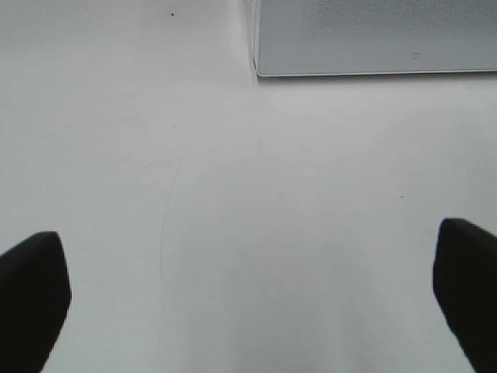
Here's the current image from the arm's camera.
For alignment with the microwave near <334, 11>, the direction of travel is right.
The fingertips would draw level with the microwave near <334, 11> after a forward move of 38.8 cm.
